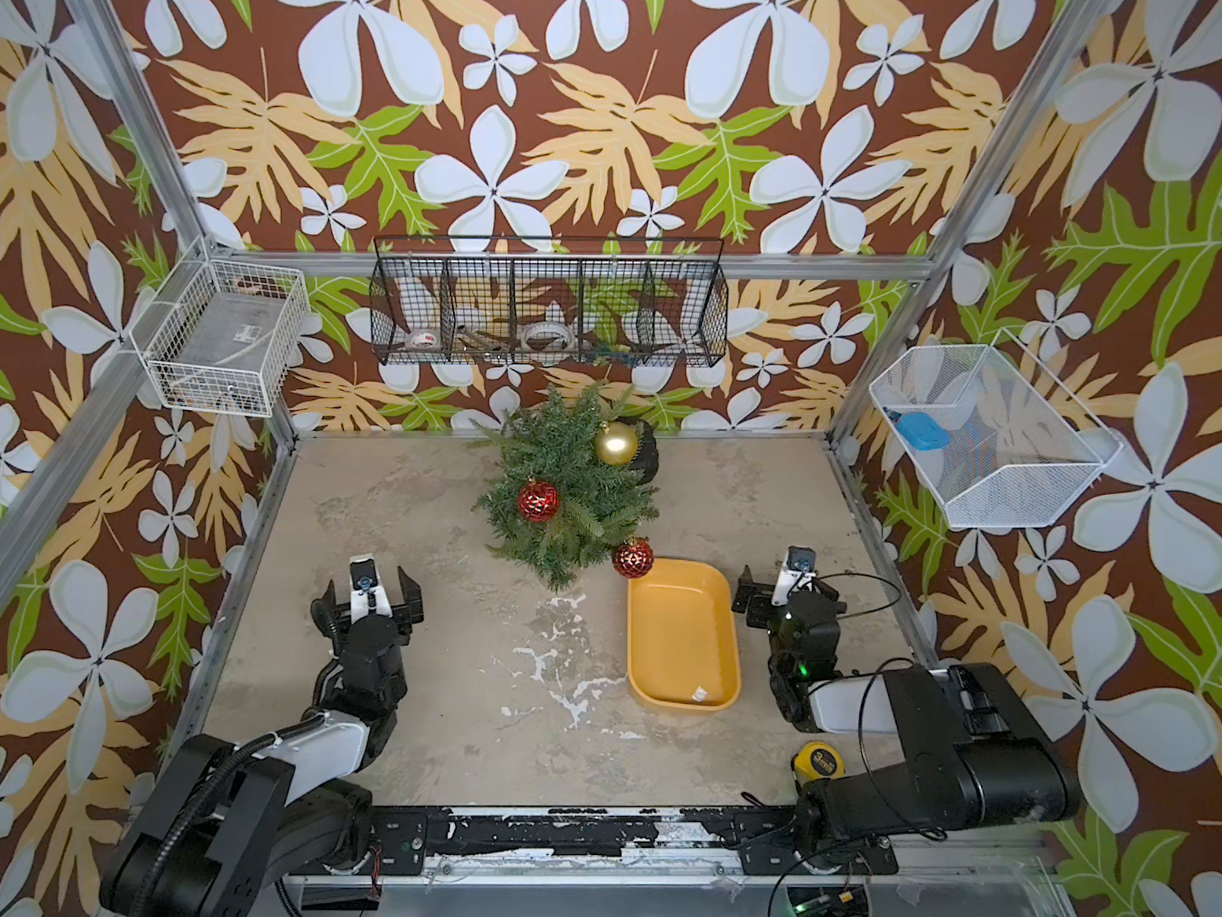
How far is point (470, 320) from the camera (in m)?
1.013
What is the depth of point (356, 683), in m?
0.663
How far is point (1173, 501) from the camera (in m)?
0.595
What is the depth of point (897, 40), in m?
0.729
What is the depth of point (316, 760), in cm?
54.7
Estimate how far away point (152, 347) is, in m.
0.771
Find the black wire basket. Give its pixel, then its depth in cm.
(663, 300), 99.1 cm
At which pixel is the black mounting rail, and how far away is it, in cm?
(745, 838), 75.6 cm
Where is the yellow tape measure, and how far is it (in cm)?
(816, 759), 80.3 cm
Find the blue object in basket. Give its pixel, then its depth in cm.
(923, 430), 87.1 cm
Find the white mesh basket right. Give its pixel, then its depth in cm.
(1022, 446), 79.1 cm
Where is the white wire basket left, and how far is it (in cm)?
(221, 336), 87.0 cm
